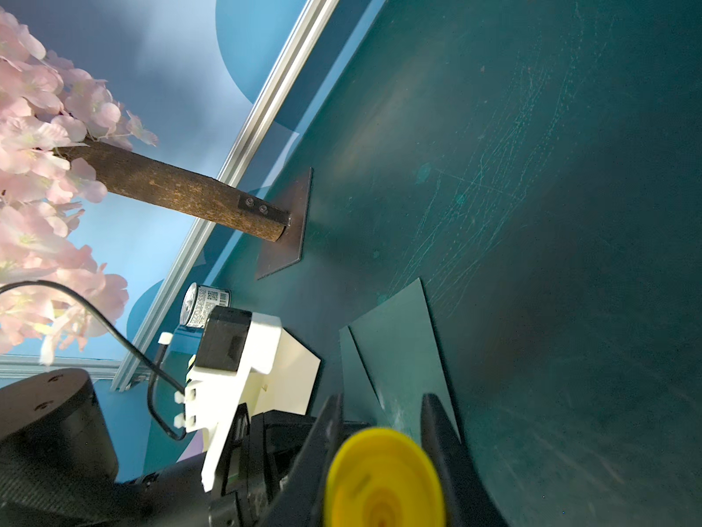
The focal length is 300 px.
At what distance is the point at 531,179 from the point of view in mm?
192

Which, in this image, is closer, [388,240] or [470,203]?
[470,203]

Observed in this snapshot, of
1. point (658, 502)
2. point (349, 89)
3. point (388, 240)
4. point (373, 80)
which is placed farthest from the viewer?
point (349, 89)

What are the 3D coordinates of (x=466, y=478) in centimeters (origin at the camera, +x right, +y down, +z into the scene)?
(2.7, 4.6, 6.8)

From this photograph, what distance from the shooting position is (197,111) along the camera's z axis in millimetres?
497

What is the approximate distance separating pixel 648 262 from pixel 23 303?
45.9 centimetres

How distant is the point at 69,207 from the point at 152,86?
25.6 cm

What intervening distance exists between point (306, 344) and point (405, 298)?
0.15 metres

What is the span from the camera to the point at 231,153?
0.54 m

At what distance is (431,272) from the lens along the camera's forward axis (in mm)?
239

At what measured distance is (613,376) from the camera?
0.452ft

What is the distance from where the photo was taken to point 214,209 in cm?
41.1

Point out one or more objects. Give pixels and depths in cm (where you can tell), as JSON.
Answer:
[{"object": "dark green envelope", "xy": [402, 348], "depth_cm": 24.2}, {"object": "glue stick", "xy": [382, 479]}]

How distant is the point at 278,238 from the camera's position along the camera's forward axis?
0.48 meters

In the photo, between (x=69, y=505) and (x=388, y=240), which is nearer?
(x=69, y=505)

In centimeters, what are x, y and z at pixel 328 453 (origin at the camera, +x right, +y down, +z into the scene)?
(-0.5, 4.7, 8.2)

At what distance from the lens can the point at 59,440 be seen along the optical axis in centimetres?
16.6

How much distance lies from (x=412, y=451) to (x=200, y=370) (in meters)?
0.17
